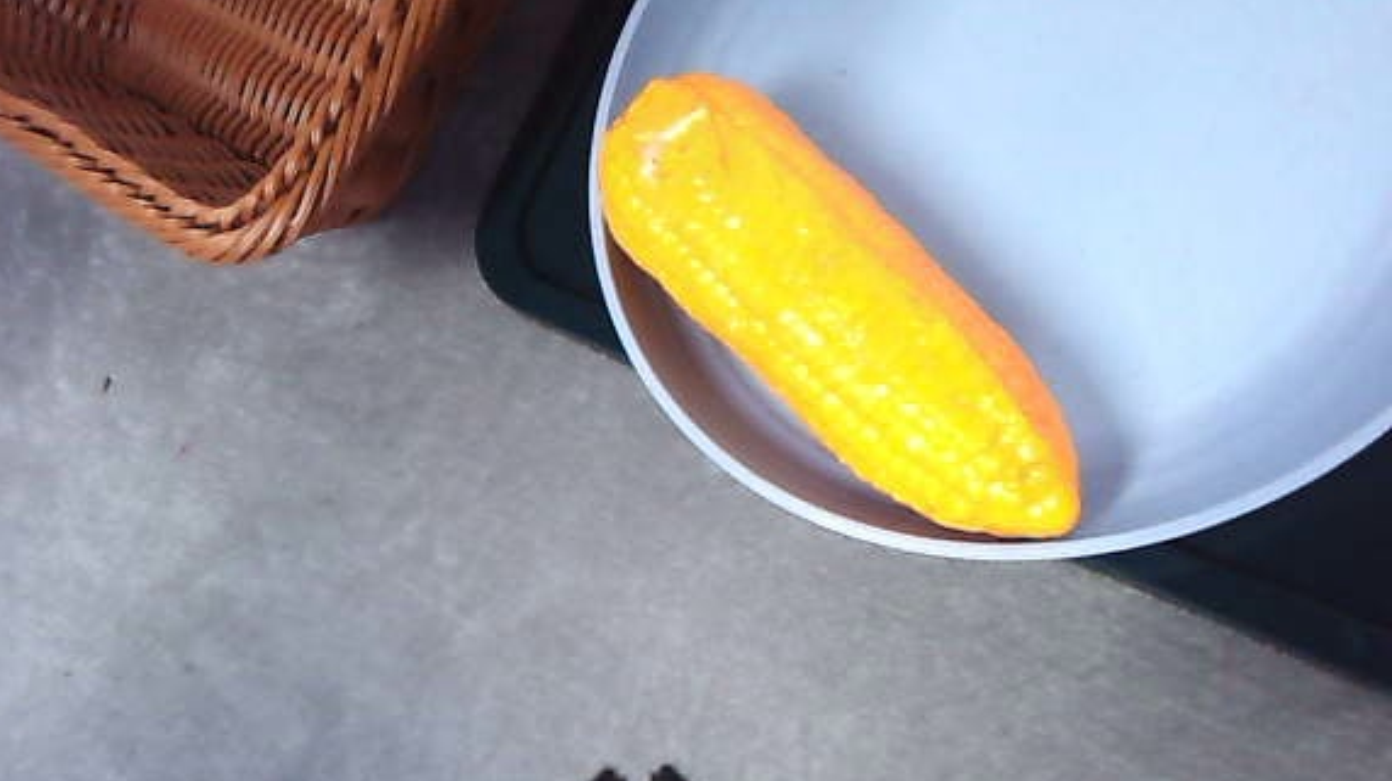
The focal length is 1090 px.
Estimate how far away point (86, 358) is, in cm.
36.4
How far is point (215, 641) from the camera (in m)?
0.326
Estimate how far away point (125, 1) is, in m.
0.362
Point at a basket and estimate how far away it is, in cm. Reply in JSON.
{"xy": [242, 103], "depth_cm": 33.9}
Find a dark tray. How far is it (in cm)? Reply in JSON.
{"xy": [1298, 570], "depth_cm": 22.6}
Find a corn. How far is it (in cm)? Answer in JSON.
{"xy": [762, 237], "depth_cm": 23.3}
